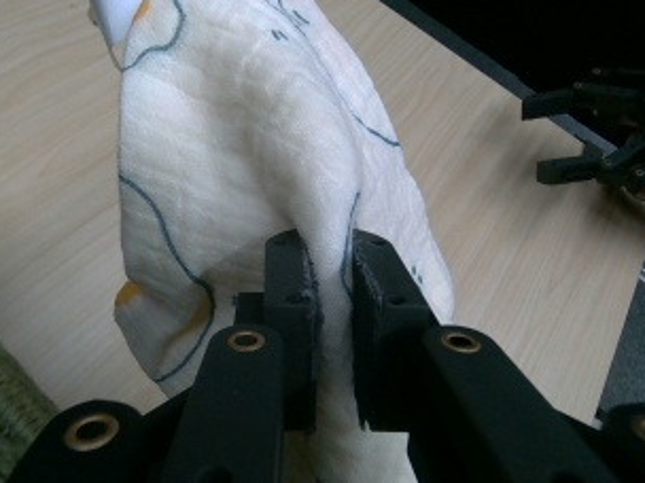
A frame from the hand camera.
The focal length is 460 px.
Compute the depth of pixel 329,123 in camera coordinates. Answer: 3.7in.
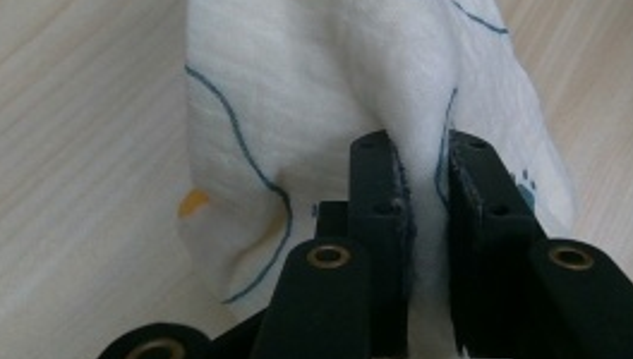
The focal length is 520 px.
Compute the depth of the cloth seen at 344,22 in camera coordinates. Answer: 3.5in.
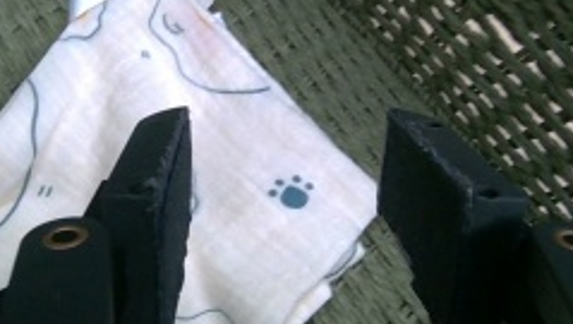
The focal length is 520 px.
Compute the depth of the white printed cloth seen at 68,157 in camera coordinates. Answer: 7.8in.
